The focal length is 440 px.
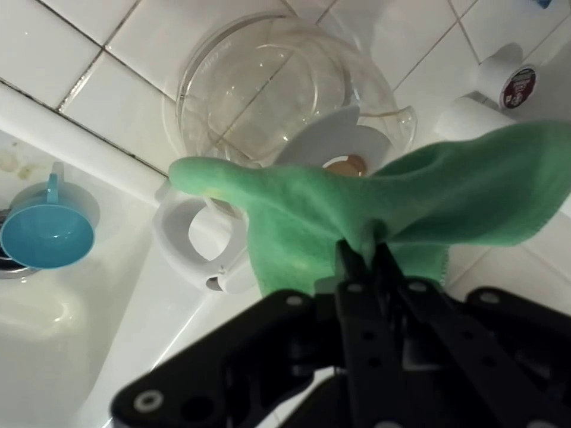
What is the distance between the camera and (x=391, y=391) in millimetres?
79

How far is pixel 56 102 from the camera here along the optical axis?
0.305m

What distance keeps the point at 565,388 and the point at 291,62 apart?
0.312 metres

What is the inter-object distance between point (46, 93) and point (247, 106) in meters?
0.147

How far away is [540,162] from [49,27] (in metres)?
0.289

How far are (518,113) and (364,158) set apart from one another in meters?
0.286

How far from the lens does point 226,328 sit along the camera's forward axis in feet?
0.356

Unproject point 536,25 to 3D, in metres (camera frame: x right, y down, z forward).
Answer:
(0.259, -0.196, 0.453)

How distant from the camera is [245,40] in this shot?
334 mm

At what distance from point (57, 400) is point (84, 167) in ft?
1.259

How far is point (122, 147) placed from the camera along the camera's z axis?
34.4cm

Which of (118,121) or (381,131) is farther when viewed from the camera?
(118,121)

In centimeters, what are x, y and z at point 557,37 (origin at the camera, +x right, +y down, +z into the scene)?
(29.8, -19.4, 48.0)

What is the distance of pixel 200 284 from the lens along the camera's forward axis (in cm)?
28.5

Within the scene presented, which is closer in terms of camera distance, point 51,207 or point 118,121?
point 118,121

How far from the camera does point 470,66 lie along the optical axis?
1.447 ft

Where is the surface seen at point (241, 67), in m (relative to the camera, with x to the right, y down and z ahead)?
(-0.035, -0.116, 0.345)

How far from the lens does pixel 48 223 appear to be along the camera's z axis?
0.538 meters

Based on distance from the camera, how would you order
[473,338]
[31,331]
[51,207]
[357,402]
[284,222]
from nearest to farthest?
[357,402]
[473,338]
[284,222]
[51,207]
[31,331]

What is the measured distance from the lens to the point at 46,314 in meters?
0.627

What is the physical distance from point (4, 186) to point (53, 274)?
5.76 inches

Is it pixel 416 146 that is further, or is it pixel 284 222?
pixel 416 146

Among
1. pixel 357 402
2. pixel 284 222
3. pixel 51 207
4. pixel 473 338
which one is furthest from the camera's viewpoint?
pixel 51 207
